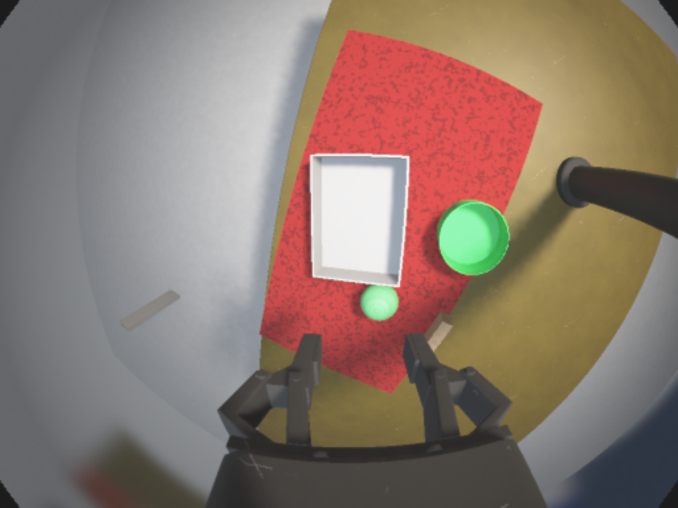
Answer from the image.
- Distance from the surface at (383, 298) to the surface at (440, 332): 13.2 cm
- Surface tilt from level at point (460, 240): 0°
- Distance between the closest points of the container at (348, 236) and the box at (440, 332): 10.6 cm
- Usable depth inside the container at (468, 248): 4.4 cm
